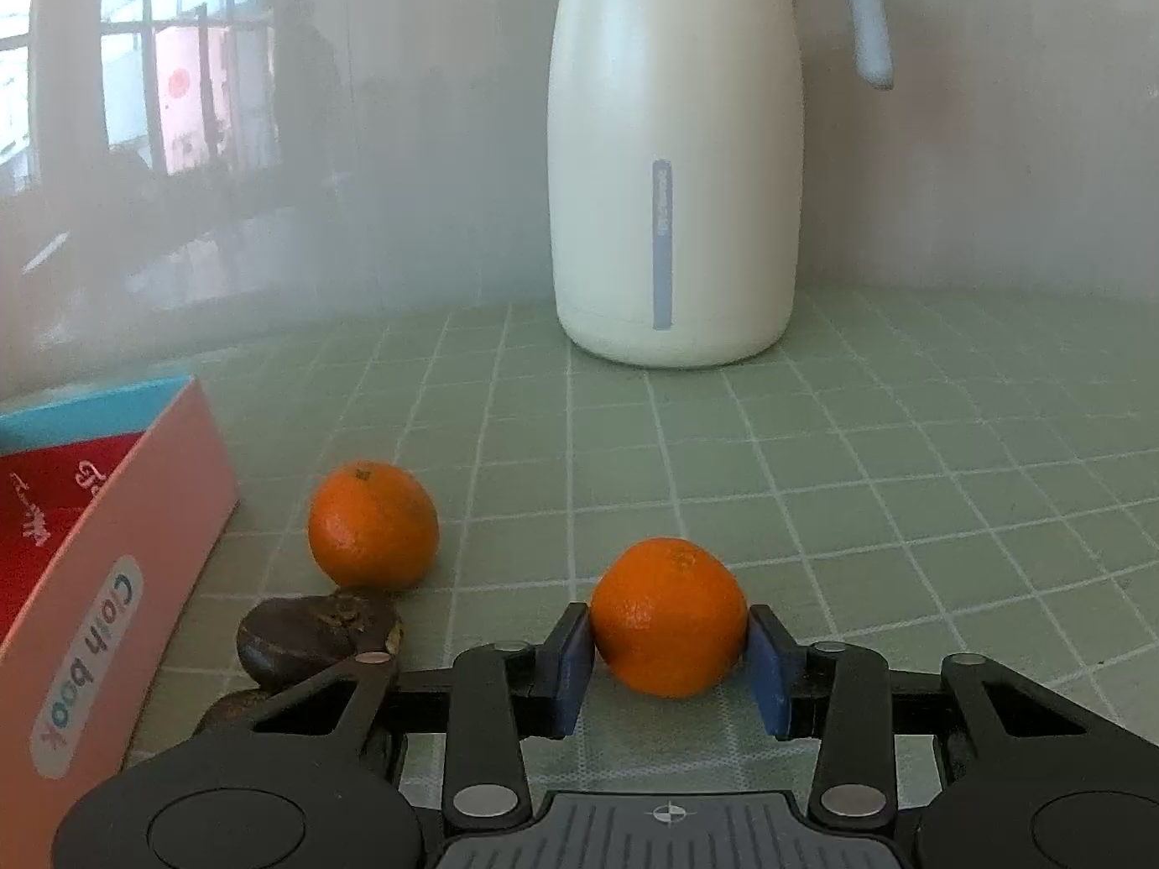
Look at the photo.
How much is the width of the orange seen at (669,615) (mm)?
36 millimeters.
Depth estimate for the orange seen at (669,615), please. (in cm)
12.9 centimeters.
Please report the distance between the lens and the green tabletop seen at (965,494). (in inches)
8.8 inches.
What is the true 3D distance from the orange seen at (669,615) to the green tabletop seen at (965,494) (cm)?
15.0 centimeters.
